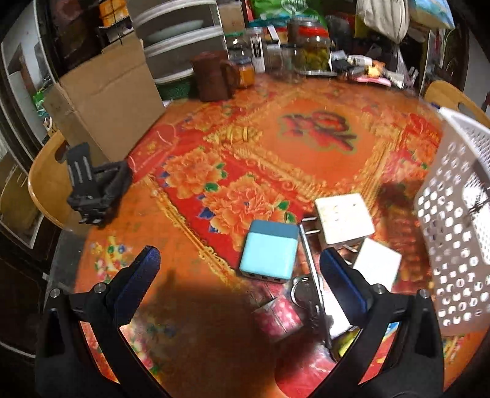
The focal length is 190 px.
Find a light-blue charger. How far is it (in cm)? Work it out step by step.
Position in the image: (269, 250)
Edge pixels: (244, 244), (296, 255)
Span in the image = √((296 − 244)² + (255 − 244)²) = 53 px
Actual span ≈ 4.3 cm
Distance from the camera = focal length × actual span ÷ span in the image = 190 × 4.3 ÷ 53 = 15.4 cm
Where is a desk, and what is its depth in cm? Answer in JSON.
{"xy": [306, 147], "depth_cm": 25.7}
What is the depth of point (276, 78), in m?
0.450
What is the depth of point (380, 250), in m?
0.122
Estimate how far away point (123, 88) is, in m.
0.274
